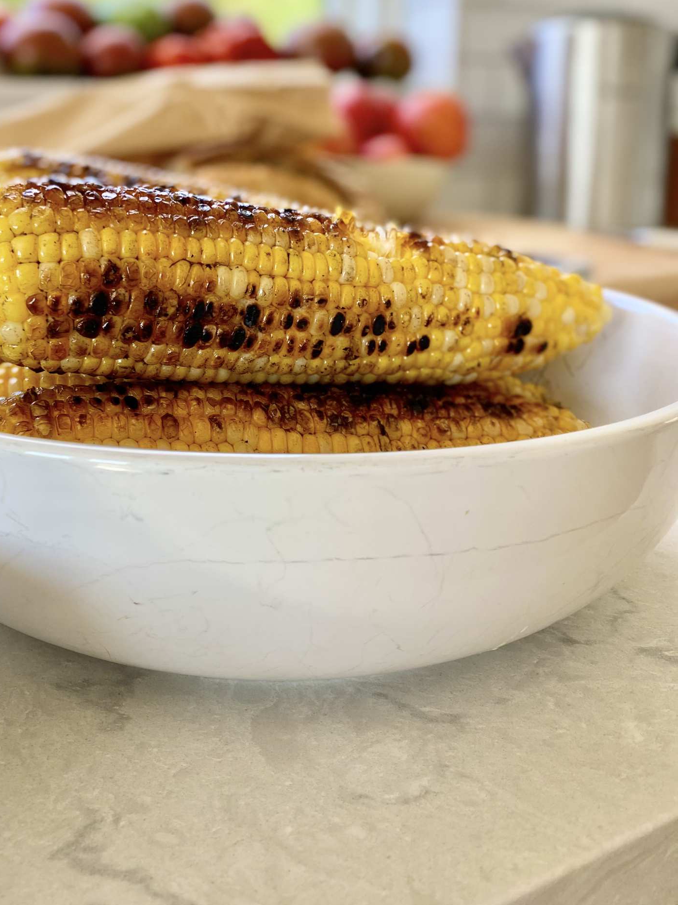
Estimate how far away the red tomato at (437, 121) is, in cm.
128.4
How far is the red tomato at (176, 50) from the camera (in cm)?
135.0
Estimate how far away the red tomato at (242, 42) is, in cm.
139.3
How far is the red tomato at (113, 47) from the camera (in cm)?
131.7
